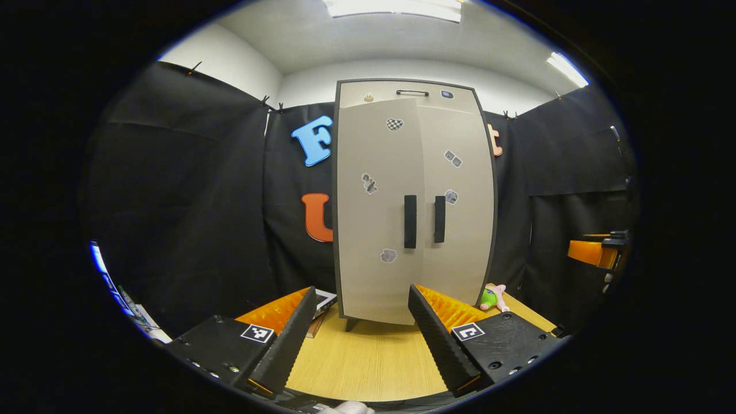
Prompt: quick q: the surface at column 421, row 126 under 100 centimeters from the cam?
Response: yes

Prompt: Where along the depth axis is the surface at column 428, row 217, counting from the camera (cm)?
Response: It's roughly 43.2 centimeters from the lens.

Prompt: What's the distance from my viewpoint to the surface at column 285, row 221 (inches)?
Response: The camera is 39.3 inches from the surface at column 285, row 221.

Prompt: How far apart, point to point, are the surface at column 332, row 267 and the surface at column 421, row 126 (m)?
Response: Around 0.936 meters.

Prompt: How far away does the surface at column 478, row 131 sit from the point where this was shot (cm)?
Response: That's 44.8 centimeters.

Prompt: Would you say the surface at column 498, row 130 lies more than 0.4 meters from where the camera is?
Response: yes

